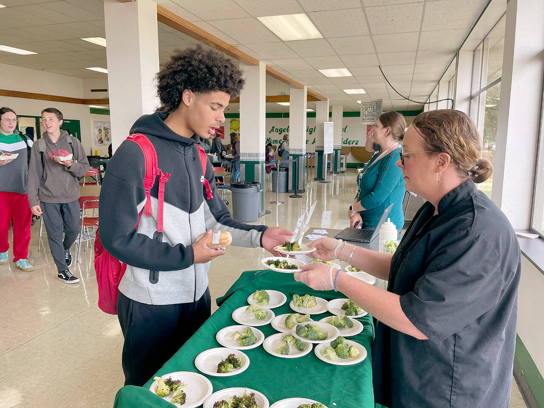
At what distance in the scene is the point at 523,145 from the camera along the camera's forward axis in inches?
121

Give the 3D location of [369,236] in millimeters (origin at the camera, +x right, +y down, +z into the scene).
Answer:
(662, 225, 2537)

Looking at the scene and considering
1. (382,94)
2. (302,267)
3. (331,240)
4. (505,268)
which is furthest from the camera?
(382,94)

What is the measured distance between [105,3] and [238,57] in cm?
295

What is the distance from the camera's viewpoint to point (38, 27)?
601cm

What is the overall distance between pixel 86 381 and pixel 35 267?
2.67m

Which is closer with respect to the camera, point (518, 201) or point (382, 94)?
point (518, 201)

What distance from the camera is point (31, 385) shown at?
236 centimetres

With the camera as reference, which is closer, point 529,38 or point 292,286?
point 292,286

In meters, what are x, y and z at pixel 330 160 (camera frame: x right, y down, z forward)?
(2.76, -2.07, 17.72)

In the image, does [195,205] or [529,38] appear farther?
[529,38]

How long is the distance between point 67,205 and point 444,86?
9.07 metres

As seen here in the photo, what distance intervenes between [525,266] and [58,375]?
3.21 metres

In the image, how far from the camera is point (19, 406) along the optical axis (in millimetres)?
2170

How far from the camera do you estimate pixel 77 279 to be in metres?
4.07

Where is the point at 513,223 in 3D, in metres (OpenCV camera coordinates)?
(2.05, 0.16, 3.16)

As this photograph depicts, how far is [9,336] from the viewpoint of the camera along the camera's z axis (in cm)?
294

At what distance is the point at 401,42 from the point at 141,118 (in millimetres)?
5681

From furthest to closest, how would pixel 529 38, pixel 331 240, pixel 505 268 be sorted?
pixel 529 38
pixel 331 240
pixel 505 268

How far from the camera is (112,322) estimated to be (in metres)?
3.20

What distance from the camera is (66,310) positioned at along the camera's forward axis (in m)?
3.39

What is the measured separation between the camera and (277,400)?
1049 mm

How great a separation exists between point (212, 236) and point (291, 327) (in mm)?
476
